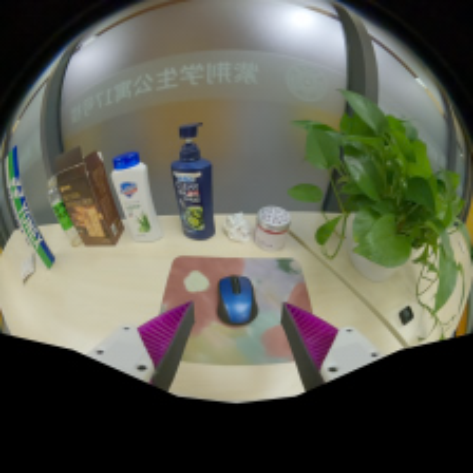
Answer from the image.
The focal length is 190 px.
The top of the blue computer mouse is 40 millimeters above the work surface.
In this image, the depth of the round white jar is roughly 349 millimeters.
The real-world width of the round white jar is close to 62 millimeters.
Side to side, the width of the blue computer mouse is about 54 millimeters.
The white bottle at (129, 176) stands 197 millimeters high.
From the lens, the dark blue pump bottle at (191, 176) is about 302 millimeters away.
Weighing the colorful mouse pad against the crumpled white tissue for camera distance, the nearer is the colorful mouse pad.
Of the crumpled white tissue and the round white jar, the round white jar is taller.
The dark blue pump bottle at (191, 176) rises 231 millimeters from the work surface.
